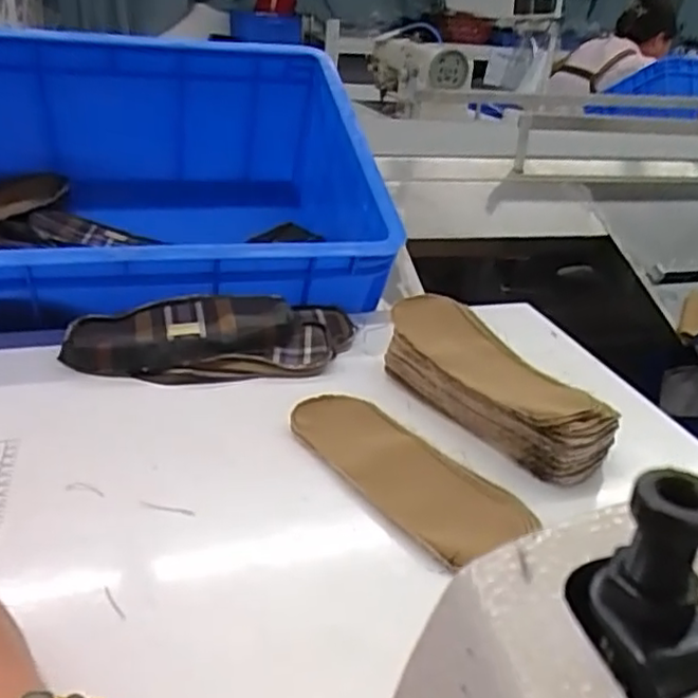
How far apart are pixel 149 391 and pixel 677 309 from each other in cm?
80.2

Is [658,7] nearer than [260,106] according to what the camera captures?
No

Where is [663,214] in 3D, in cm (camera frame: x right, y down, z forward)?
(51.4, -22.0, 113.1)

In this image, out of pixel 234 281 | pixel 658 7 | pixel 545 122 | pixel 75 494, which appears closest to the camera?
pixel 75 494

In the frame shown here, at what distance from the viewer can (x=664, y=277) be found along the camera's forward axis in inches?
39.60

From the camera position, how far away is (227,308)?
0.597 m

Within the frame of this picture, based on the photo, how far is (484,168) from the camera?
3.578ft

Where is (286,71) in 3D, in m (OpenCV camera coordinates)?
(-0.076, -0.337, 0.840)

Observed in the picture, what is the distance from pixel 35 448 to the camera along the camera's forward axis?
467 mm

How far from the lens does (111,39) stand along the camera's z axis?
0.756 meters

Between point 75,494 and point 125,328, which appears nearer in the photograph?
point 75,494

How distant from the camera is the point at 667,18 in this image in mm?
2205

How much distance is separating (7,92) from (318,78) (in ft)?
1.185

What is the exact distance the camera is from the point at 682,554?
0.076m

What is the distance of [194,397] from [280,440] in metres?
0.094

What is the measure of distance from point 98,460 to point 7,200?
51.8 cm

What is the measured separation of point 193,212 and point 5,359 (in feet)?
1.250

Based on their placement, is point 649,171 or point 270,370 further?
point 649,171

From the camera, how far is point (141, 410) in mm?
523

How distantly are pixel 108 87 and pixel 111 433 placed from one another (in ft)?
1.619

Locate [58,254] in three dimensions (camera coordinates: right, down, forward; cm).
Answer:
(-23.8, -7.8, 56.8)

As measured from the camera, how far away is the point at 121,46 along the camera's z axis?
2.482 ft

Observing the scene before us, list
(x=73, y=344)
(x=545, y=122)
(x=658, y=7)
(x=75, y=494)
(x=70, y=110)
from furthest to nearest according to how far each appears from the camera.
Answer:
1. (x=658, y=7)
2. (x=545, y=122)
3. (x=70, y=110)
4. (x=73, y=344)
5. (x=75, y=494)
